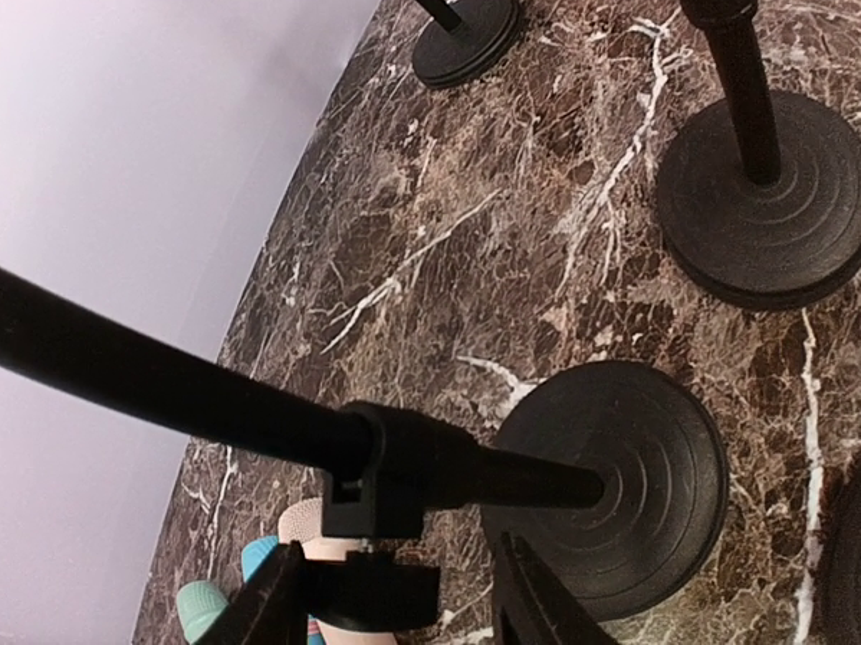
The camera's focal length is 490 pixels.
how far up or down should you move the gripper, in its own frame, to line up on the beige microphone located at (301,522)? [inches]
down: 4.8 inches

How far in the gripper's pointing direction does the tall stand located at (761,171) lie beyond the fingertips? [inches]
approximately 4.0 inches

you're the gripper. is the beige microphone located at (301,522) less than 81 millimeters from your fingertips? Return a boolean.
false

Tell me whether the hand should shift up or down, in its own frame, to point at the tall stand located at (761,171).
up

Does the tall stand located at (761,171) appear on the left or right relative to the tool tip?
right

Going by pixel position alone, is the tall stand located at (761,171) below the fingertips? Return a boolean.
false

